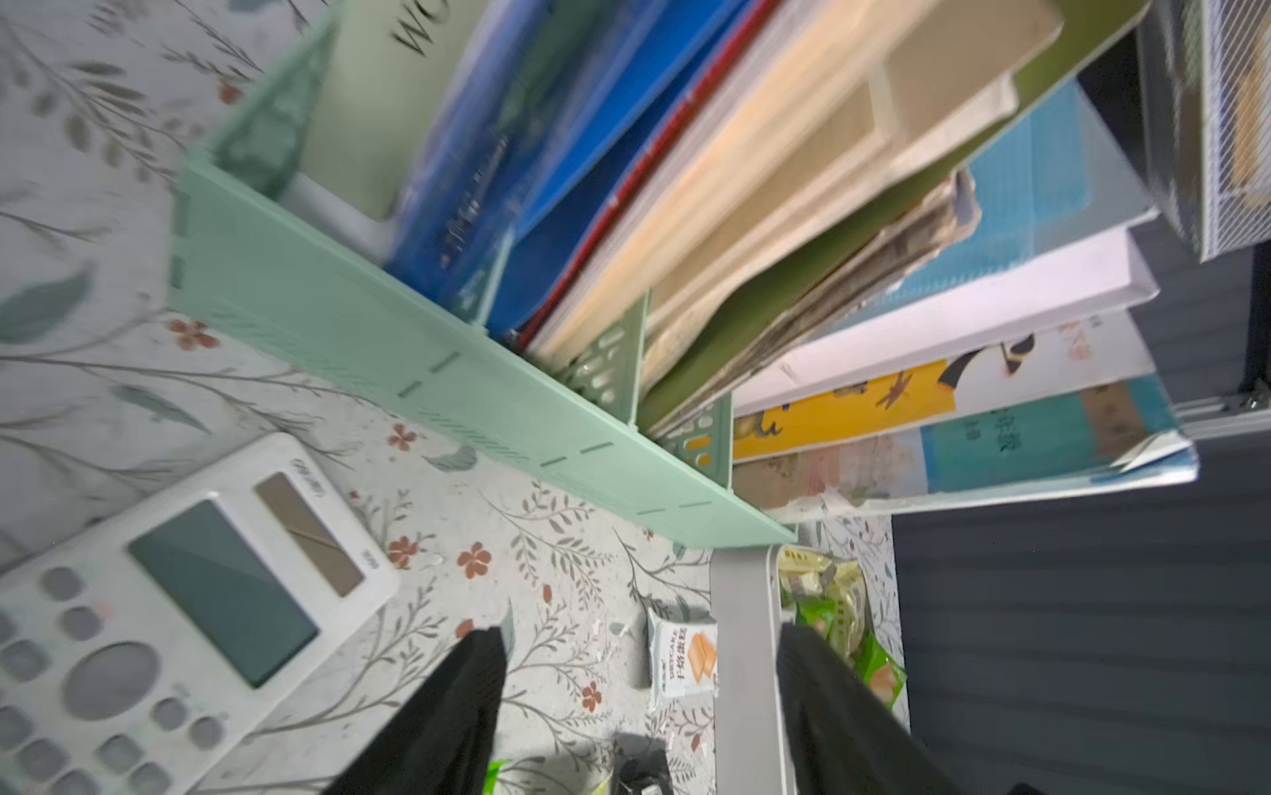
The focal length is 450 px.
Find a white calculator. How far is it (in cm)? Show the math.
Position in the image: (173, 619)
Endpoints: (113, 517), (235, 747)
Size in the image = sqrt((235 - 113)^2 + (747 - 517)^2) = 260 px
Real size: about 7.8 cm
Depth = focal length * real size / size in the image = 450 * 7.8 / 260 = 13.5 cm
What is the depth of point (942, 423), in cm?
24.0
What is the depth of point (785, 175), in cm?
17.4
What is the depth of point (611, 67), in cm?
11.0
